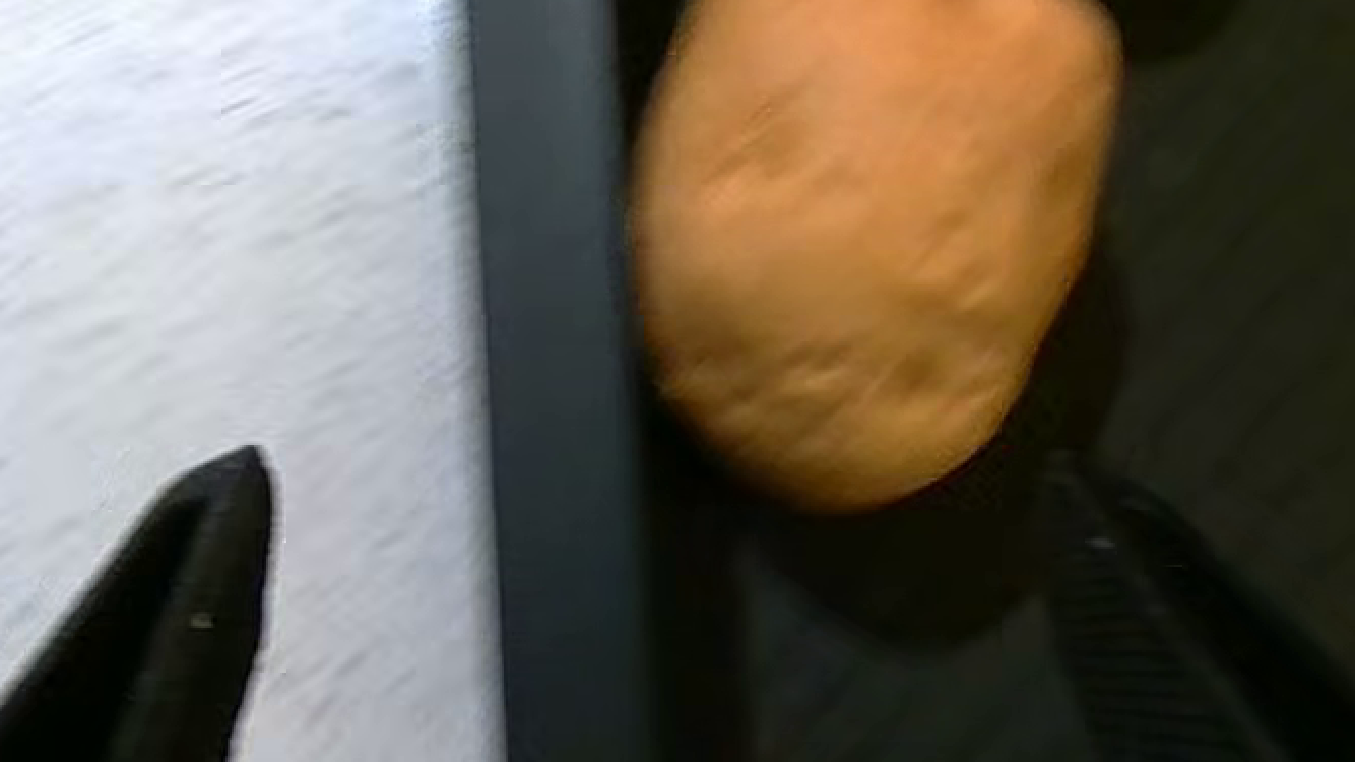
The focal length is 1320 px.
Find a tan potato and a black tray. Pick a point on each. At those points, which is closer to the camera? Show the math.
Tan potato: at (872, 171), depth ≈ 16.9 cm
Black tray: at (547, 407), depth ≈ 21.2 cm
Comparison: 16.9 < 21.2
Answer: tan potato
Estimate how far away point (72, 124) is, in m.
0.259
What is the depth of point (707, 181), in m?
0.179
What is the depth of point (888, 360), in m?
0.174
